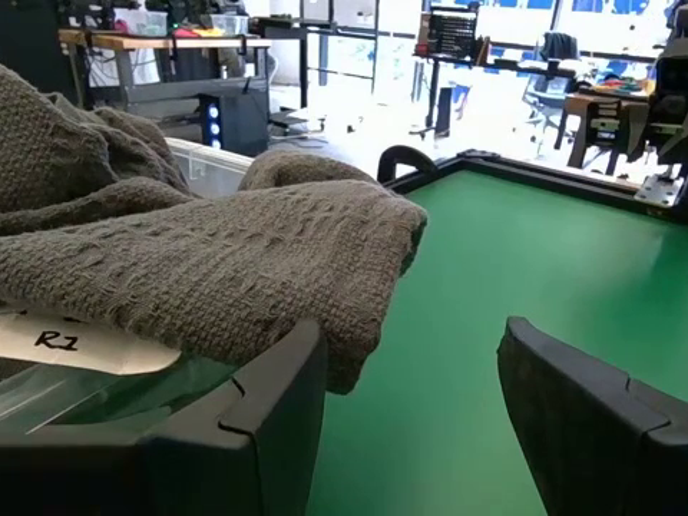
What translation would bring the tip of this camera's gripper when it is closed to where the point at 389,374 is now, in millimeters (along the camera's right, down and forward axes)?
(16, 62, 214)

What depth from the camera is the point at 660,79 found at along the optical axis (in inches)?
18.35

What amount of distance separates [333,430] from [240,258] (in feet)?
0.593

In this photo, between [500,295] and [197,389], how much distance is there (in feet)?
1.008

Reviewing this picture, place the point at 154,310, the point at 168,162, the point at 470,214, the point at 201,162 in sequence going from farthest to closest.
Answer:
the point at 470,214 → the point at 201,162 → the point at 168,162 → the point at 154,310

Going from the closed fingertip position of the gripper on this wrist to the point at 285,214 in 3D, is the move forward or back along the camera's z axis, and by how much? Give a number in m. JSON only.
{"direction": "forward", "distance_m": 0.044}

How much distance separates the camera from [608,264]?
460 millimetres

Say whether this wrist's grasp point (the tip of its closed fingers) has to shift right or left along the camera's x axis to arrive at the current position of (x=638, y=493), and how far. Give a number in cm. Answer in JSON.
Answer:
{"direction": "right", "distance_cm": 2.2}

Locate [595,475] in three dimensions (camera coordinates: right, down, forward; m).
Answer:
(0.037, 0.032, 0.066)

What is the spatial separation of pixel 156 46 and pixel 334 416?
2.766 metres

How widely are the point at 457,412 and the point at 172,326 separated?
222mm

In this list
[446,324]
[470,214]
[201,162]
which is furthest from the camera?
[470,214]

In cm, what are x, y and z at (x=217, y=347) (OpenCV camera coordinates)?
(-3.2, 2.3, 11.9)

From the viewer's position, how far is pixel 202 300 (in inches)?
4.76

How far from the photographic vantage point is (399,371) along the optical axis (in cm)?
32.6

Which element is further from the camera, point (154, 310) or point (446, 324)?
point (446, 324)

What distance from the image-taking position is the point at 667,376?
12.19 inches

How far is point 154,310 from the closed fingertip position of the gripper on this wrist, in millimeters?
65

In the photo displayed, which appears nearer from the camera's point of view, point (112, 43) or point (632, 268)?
point (632, 268)

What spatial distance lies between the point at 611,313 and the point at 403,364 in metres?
0.192

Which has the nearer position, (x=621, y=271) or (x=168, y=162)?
(x=168, y=162)

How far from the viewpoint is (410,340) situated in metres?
0.357

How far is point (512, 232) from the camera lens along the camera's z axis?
0.532m

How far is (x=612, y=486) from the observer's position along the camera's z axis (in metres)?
0.062

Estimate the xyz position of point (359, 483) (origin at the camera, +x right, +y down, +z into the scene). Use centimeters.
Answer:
(0.8, 12.1, 24.7)

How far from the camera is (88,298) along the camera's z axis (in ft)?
0.387

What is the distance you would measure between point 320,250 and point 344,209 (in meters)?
0.019
